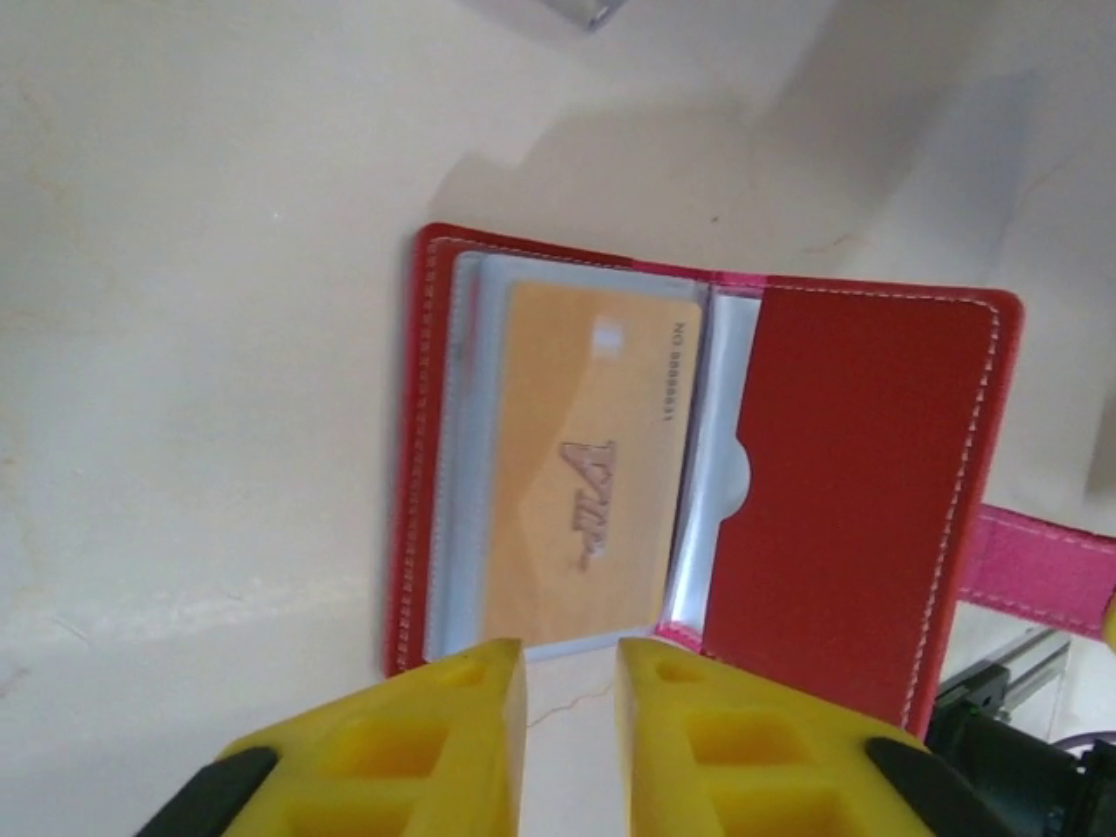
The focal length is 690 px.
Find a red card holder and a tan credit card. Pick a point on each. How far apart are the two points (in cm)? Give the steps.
Red card holder: pixel (877, 382), depth ~ 15.4 cm
Tan credit card: pixel (598, 361), depth ~ 16.1 cm
Offset in the image plane ~ 6.3 cm
Depth offset = 16.1 - 15.4 = 0.7 cm
Total distance = sqrt(offset in the image plane**2 + depth offset**2) = sqrt(6.3**2 + 0.7**2) = 6.3 cm
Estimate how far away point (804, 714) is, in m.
0.068
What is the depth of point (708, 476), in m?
0.196
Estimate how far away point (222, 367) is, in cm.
12.3
